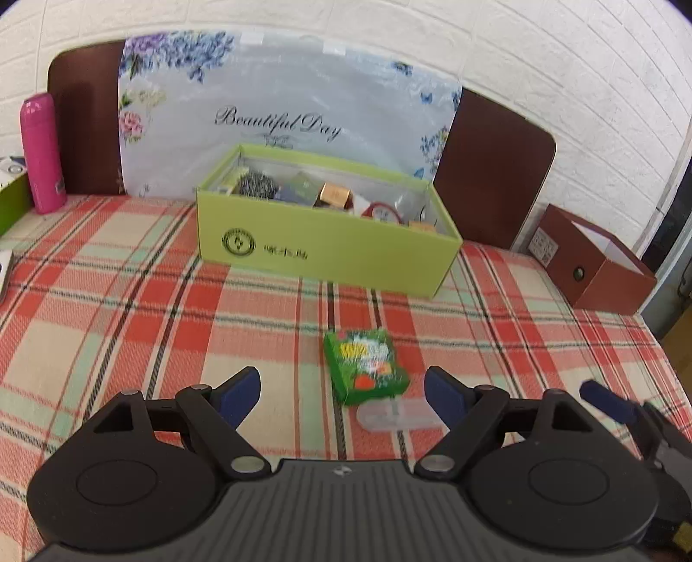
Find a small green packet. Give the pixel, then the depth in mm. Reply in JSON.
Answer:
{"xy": [365, 365], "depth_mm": 262}

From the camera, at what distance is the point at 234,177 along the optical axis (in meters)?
0.358

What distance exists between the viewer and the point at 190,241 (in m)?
0.354

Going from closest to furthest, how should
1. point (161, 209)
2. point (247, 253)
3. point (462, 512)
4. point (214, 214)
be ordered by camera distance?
point (462, 512)
point (214, 214)
point (247, 253)
point (161, 209)

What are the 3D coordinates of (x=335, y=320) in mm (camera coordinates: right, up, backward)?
(-5, -28, -317)

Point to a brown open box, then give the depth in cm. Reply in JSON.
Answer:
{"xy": [601, 268], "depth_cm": 38.5}

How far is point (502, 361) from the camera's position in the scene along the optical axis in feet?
1.087

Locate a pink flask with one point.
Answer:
[40,151]

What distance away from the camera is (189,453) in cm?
5.9

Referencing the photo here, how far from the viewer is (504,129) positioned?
40.4cm

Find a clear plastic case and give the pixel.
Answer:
(398, 414)

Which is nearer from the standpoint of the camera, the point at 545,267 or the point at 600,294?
the point at 600,294

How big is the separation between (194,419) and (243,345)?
0.202 m

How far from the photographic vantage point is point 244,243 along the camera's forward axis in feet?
1.050

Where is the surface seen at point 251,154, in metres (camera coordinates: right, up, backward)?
(-0.123, 0.189, -0.402)

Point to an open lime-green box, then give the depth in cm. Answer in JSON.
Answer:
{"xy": [328, 246], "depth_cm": 32.4}

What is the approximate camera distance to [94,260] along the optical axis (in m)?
0.292

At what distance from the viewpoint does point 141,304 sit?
27.1 centimetres

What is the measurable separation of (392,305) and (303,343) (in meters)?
0.117

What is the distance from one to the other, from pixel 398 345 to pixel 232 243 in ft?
0.652

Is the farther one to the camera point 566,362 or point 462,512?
point 566,362

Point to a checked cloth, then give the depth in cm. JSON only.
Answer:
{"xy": [129, 303], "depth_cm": 26.8}
